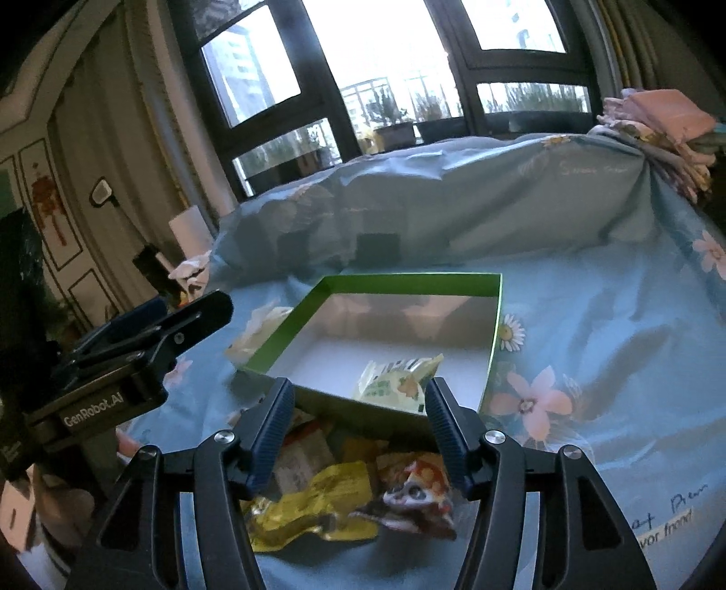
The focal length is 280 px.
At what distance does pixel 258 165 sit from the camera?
4.160 ft

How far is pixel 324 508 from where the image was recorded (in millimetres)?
184

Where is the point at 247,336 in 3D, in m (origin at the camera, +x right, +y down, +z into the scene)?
(-0.170, 0.038, 0.395)

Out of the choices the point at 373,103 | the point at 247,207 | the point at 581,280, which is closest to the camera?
the point at 581,280

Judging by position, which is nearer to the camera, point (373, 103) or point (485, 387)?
point (485, 387)

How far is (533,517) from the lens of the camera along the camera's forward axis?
0.473ft

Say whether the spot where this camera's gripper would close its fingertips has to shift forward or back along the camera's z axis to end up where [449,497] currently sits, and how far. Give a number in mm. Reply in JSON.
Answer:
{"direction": "forward", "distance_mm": 33}

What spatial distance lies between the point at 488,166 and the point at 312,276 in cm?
43.2

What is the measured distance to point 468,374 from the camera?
0.290 metres

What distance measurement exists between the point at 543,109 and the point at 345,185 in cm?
110.2

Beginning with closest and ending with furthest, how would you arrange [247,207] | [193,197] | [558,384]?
[558,384], [247,207], [193,197]

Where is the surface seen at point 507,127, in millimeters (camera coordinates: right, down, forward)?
(654, -816, 926)

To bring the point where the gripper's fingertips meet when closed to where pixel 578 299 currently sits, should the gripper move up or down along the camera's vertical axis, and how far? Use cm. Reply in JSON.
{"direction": "up", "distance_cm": 5.2}

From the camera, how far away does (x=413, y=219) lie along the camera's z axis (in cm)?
53.9

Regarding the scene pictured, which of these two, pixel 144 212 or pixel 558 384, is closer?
pixel 558 384

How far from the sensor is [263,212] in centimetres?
68.1

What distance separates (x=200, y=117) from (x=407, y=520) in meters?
1.693

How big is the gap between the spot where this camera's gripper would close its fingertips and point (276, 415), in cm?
4.9

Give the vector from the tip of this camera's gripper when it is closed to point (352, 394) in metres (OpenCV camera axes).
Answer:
(-0.011, 0.061, 0.189)

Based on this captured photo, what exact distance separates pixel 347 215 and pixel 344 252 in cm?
8.1

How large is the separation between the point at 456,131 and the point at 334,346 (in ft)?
3.672

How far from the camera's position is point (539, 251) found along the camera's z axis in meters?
0.421

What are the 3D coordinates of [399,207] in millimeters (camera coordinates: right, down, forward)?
(78, -212, 544)

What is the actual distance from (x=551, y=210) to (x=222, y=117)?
1.467 metres

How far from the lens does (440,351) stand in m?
0.333

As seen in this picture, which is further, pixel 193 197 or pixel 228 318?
pixel 193 197

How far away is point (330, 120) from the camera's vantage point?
3.379 ft
